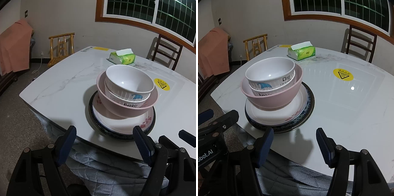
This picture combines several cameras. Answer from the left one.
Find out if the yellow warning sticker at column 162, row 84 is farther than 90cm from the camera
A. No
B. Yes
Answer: A. No
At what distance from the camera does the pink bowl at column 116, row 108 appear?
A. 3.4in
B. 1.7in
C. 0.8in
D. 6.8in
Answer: D. 6.8in
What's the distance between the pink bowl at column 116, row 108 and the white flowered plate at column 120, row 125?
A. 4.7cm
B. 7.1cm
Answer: B. 7.1cm
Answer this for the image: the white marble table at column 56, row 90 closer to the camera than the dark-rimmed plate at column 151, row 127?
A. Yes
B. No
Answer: B. No
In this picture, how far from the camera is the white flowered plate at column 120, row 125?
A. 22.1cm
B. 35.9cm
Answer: A. 22.1cm
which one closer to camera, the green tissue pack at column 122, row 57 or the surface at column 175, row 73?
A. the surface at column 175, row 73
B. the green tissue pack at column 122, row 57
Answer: B. the green tissue pack at column 122, row 57
